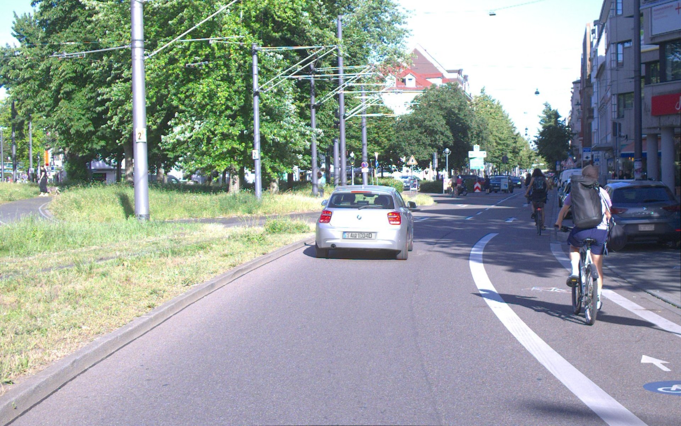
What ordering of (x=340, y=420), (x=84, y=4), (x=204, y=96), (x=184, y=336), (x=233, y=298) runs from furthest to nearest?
(x=84, y=4) → (x=204, y=96) → (x=233, y=298) → (x=184, y=336) → (x=340, y=420)

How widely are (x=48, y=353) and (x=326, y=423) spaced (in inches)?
124

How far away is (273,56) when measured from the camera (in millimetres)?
54156

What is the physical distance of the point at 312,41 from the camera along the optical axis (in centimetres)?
5705

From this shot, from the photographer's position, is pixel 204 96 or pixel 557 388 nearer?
pixel 557 388

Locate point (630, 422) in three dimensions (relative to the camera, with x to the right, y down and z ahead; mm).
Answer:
(1909, 1388, 7950)

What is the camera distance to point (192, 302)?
14556mm

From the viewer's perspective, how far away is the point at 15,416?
754cm

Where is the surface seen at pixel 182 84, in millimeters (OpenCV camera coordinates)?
(-7202, -5696, 56022)

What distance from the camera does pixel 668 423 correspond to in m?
8.06

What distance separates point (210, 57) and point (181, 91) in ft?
10.7

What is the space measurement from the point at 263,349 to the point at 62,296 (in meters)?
3.95

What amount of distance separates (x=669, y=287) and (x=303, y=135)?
3728 centimetres

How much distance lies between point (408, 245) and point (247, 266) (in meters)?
3.68

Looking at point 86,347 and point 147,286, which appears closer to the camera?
point 86,347

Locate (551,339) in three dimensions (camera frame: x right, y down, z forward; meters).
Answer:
(2.13, 1.31, 12.19)

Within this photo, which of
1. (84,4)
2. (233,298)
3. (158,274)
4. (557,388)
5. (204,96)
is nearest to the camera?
(557,388)

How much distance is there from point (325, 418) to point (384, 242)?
46.8 ft

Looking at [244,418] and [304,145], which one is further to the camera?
[304,145]

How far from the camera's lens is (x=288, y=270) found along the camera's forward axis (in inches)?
811

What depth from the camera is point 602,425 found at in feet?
25.9

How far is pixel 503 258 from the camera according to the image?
2407 cm

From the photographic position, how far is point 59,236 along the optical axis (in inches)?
1123
